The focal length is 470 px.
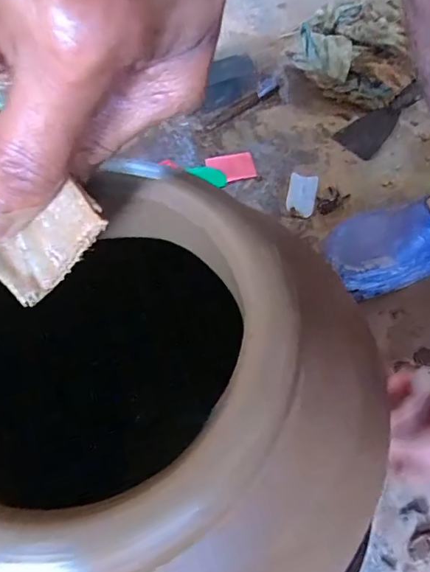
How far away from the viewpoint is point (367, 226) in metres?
0.590

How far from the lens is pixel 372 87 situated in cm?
73.7

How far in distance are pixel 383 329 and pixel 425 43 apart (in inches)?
13.30

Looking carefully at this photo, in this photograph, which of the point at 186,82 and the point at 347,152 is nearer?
the point at 186,82

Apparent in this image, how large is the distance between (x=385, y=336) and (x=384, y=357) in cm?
2.8

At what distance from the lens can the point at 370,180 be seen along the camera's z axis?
67.7cm

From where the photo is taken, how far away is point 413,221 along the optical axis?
0.555m

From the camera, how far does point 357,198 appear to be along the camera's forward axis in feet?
2.171

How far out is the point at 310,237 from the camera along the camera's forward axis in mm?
636

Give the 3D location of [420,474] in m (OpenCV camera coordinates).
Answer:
(0.177, 0.162, 0.398)

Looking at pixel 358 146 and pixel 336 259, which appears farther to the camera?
pixel 358 146

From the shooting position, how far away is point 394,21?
72.0cm

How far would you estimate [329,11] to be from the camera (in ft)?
2.547

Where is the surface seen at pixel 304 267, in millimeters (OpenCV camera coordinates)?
(49, -10, 256)

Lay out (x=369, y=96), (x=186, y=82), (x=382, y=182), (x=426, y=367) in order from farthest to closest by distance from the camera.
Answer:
(x=369, y=96)
(x=382, y=182)
(x=426, y=367)
(x=186, y=82)

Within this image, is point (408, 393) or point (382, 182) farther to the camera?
point (382, 182)

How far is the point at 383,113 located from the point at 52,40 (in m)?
0.714

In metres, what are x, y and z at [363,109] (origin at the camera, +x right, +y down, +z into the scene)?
(0.237, -0.281, 0.741)

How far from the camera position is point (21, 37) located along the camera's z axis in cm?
10.8

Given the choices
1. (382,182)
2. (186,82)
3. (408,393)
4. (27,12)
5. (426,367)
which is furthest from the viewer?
(382,182)

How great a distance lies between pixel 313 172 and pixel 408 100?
0.650 feet

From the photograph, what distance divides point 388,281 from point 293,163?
0.799 feet

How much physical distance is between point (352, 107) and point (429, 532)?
0.602 meters
